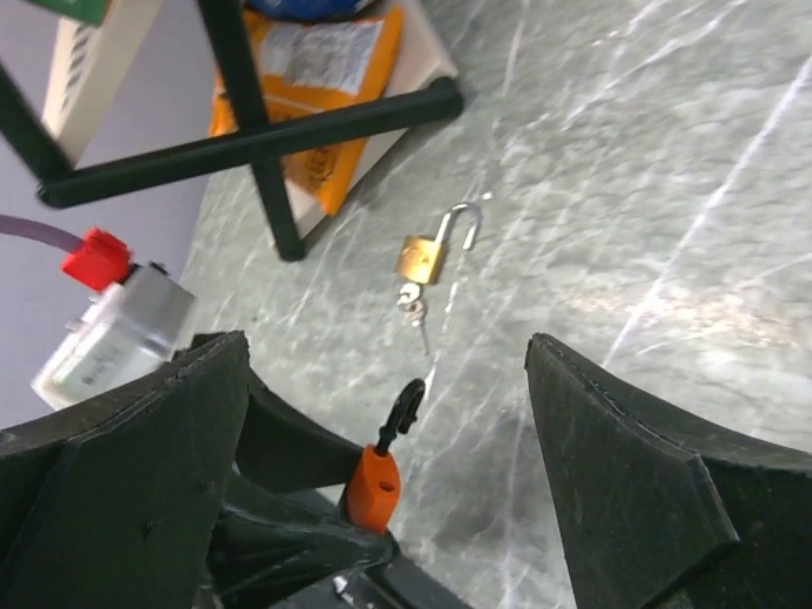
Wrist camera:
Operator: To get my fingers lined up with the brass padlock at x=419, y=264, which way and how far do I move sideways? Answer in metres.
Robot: 0.013 metres to the right
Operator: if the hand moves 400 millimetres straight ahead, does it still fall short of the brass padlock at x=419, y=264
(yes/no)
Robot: no
